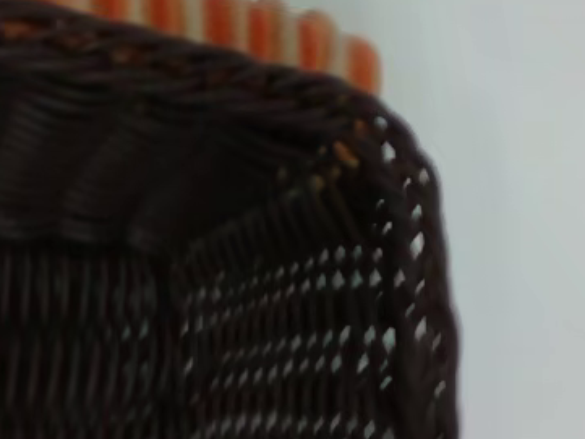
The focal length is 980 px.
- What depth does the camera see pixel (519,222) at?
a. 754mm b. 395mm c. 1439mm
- b
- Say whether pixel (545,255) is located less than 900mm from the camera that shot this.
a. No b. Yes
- b
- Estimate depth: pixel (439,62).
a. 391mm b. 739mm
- a
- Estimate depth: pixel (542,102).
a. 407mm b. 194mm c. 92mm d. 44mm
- a
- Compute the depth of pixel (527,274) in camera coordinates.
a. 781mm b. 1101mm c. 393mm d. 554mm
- c
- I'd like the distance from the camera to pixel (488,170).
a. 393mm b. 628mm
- a
